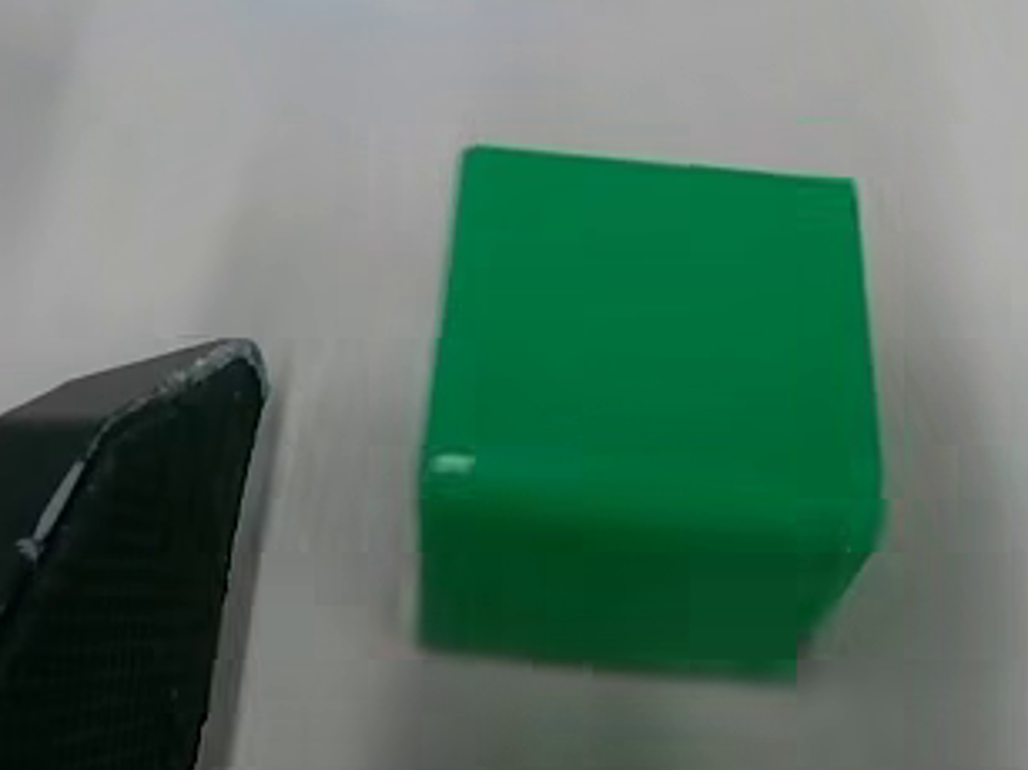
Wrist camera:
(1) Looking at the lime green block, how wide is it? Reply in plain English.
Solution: The width of the lime green block is 2.7 cm.
